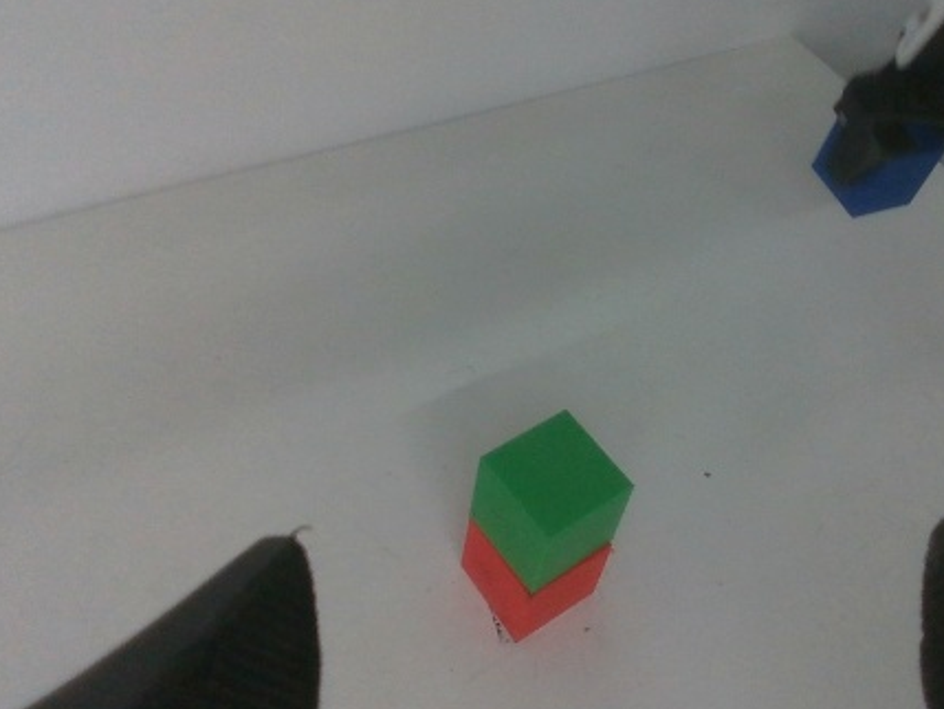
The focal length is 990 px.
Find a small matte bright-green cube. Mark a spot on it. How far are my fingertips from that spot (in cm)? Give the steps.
Where the fingertips would meet: at (627, 590), depth: about 11.9 cm
Small matte bright-green cube: at (553, 489), depth: about 42.8 cm
Forward = object depth - fingertip depth = 42.8 - 11.9 = 30.9 cm
Right of the fingertips: about -2.2 cm
Down from the fingertips: about 3.1 cm
Distance = sqrt(forward^2 + right^2 + down^2) = sqrt(30.9^2 + (-2.2)^2 + 3.1^2) = 31.1 cm
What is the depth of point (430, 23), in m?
0.689
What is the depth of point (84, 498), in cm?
50.8
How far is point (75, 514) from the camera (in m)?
0.502
